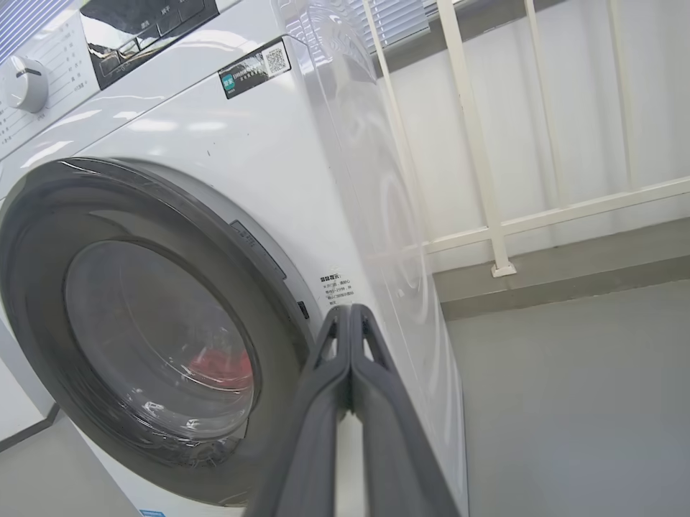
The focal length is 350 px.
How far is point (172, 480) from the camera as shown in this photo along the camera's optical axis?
18.73 inches

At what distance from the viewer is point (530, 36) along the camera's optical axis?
107.1cm

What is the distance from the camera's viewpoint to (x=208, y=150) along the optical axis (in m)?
0.324

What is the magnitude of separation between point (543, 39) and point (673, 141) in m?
0.488

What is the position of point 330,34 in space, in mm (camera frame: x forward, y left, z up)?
(390, 15, 237)

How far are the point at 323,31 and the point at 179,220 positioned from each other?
0.778ft

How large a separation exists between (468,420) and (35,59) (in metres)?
0.884

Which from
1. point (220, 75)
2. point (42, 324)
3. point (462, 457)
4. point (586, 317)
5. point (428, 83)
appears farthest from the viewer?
point (428, 83)

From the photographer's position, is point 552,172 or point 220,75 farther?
point 552,172

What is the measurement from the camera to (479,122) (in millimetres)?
1134

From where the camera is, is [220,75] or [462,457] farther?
[462,457]

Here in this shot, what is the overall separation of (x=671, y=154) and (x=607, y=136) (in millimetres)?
188

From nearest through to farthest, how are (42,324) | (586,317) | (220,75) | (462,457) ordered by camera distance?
(220,75), (42,324), (462,457), (586,317)

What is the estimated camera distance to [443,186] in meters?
1.307

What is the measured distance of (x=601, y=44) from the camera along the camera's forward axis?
103.9 cm

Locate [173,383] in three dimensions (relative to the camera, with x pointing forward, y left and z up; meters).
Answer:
(0.541, 0.275, -0.201)

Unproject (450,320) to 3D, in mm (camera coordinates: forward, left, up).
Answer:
(1158, -346, -208)

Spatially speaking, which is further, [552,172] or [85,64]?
[552,172]

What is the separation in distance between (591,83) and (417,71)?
52.5 centimetres

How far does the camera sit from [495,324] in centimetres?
105.0

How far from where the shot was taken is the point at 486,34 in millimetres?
1090

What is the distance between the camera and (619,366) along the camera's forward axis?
0.733 m

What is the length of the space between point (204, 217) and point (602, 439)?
2.401 ft
